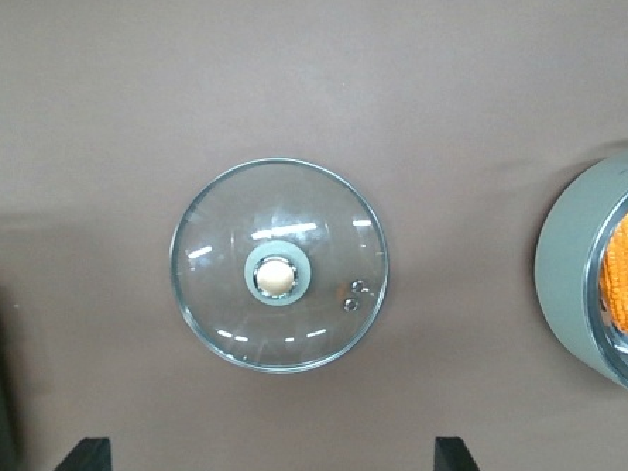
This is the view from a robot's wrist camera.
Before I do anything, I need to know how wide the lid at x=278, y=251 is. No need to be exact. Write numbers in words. twenty-four centimetres
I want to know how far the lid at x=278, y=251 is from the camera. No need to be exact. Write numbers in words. fifty-eight centimetres
